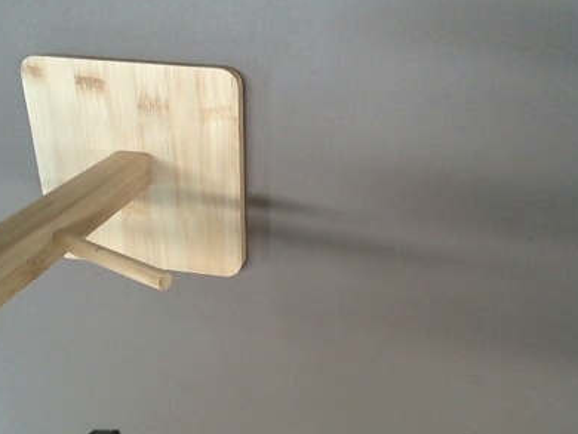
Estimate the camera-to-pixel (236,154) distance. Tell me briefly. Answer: 0.414 meters from the camera.
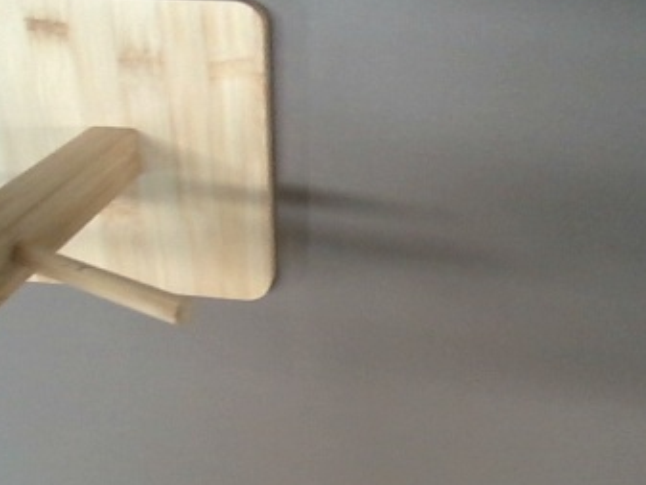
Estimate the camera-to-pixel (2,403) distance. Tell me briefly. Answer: 0.497 meters from the camera.
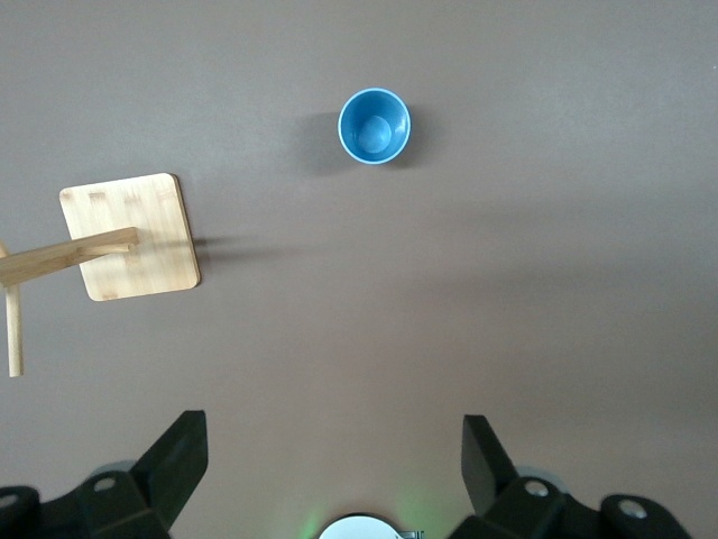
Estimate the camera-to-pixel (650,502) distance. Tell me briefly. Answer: 0.099 meters from the camera.
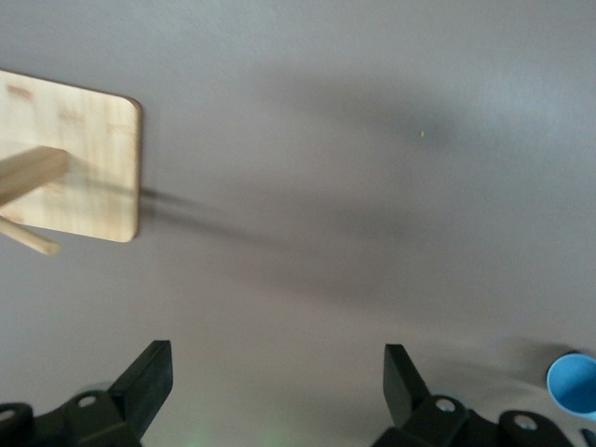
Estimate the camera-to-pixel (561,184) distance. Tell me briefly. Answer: 0.390 meters from the camera.
